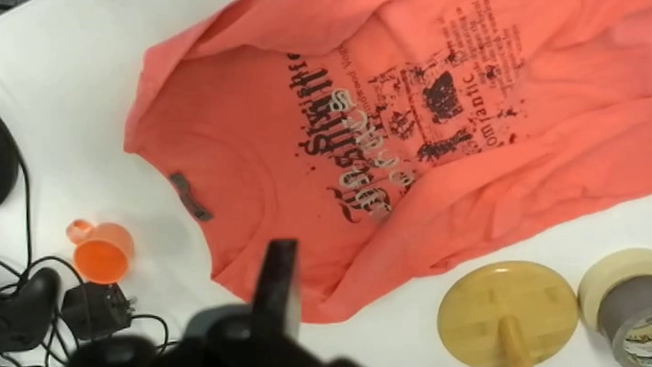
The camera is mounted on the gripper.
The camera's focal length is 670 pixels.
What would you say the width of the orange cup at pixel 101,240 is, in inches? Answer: ~2.4 in
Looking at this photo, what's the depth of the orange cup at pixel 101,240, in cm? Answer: ~71.2 cm
